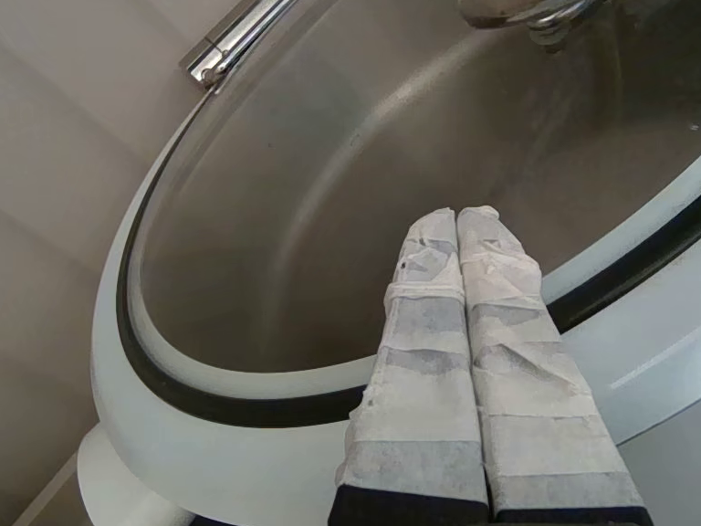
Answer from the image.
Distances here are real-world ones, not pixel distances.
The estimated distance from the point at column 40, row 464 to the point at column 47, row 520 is 4.1 cm.
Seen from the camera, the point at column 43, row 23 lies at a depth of 34.4 cm.
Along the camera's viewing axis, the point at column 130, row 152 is 39.2 cm out.
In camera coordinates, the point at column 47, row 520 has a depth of 39.9 cm.
